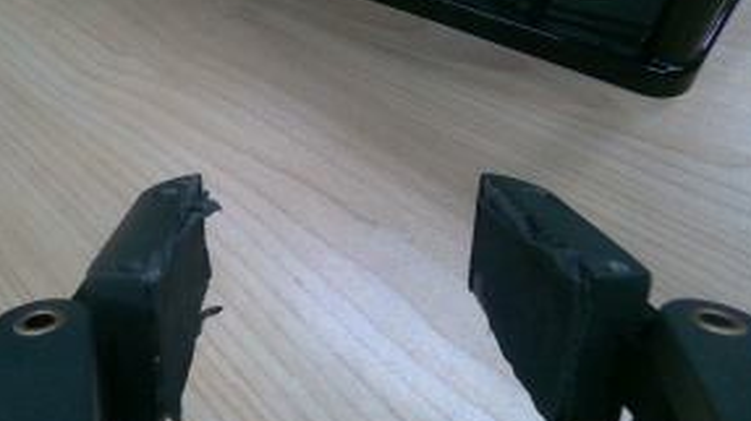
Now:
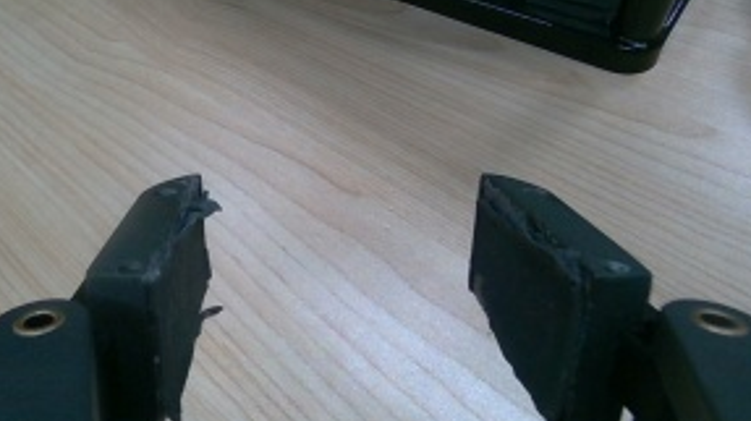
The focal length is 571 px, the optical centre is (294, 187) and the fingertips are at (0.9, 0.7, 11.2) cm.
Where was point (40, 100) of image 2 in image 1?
[49, 117]
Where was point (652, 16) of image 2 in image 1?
[690, 38]
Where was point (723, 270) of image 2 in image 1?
out of view
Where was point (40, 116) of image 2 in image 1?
[49, 134]
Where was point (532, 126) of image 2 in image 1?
[559, 153]
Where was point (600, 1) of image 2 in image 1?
[631, 17]
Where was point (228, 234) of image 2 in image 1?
[238, 262]
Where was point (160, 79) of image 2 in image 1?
[171, 97]
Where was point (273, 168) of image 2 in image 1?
[287, 194]
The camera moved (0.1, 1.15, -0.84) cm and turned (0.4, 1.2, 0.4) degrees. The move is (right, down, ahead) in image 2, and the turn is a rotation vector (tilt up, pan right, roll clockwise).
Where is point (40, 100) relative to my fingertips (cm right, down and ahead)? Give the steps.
In image 1: (49, 117)
Lens distortion: small
With the camera's turn undone = (49, 117) rotated by (-0.4, -1.2, -0.4) degrees = (34, 122)
Parallax in y = 122 - 100 = 22 px
Pixels from centre = 122 - 187 = -65 px
Depth = (focal length * move down - pixels from centre * move ahead) / parallax = (571 * 1.15 - (-65) * (-0.84)) / 22 = (656.65 - 54.6) / 22 = 602.05 / 22 = 27.4 cm
Right of the camera = (x - centre x) * depth / focal length = (40 - 294) * 27.4 / 571 = -12.2 cm
Down from the camera = (y - centre y) * depth / focal length = (100 - 187) * 27.4 / 571 = -4.2 cm
Offset = (right, down, depth) - fingertips = (-12.2, -4.2, 27.4) - (0.9, 0.7, 11.2) = (-13.1, -4.9, 16.2) cm
Between the fingers? no
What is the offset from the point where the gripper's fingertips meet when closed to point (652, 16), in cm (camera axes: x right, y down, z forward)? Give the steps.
In image 1: (690, 38)
Lens distortion: small
With the camera's turn undone = (690, 38) rotated by (-0.4, -1.2, -0.4) degrees = (671, 42)
Parallax in y = 42 - 16 = 26 px
Pixels from centre = 42 - 187 = -145 px
Depth = (focal length * move down - pixels from centre * move ahead) / parallax = (571 * 1.15 - (-145) * (-0.84)) / 26 = (656.65 - 121.8) / 26 = 534.85 / 26 = 20.6 cm
Right of the camera ~ 13.1 cm
Down from the camera ~ -6.2 cm
Offset = (right, down, depth) - fingertips = (13.1, -6.2, 20.6) - (0.9, 0.7, 11.2) = (12.2, -6.9, 9.4) cm
Between the fingers? no
